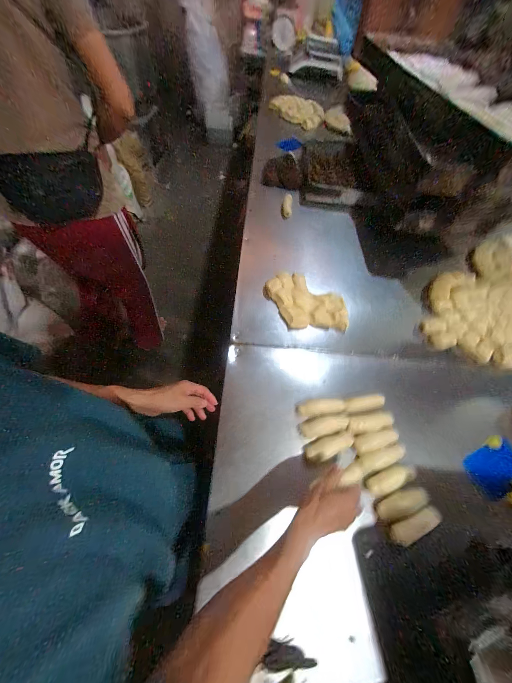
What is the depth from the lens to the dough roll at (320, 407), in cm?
55.1
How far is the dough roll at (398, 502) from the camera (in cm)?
47.2
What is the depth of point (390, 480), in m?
0.48
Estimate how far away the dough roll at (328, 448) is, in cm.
51.0
